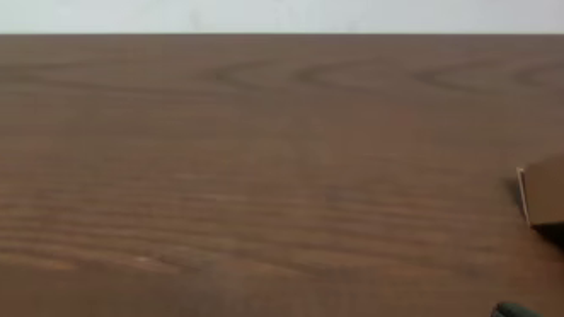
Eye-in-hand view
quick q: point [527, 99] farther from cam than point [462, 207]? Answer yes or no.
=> yes
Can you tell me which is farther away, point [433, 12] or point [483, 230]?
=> Looks like point [433, 12].
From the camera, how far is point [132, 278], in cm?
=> Close to 31.5 centimeters.
